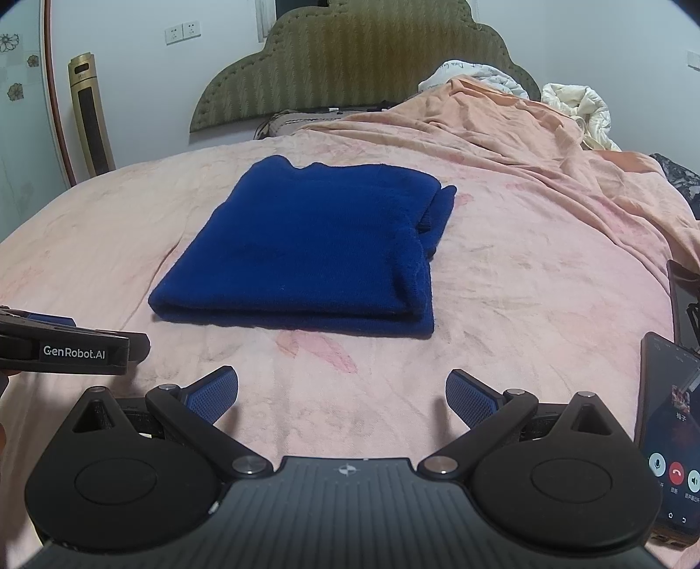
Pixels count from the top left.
- which is deeper point (194,188) or point (281,57)
Answer in JSON.
- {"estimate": "point (281,57)"}
- Is the garment seen at (315,245) or the crumpled orange blanket seen at (503,131) the nearer one? Answer in JSON.
- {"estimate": "garment"}
- camera to point (598,353) distance pls
Report lengths in centimetres. Answer in JSON.
- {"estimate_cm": 16.7}
- Looking at this photo, is the green headboard seen at (363,61) or point (215,254) farther from where the picture was taken? Answer in JSON.
- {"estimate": "green headboard seen at (363,61)"}
- I want to know how far point (617,380) is from the camera. Report lengths in centimetres. Answer in JSON.
- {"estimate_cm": 14.9}
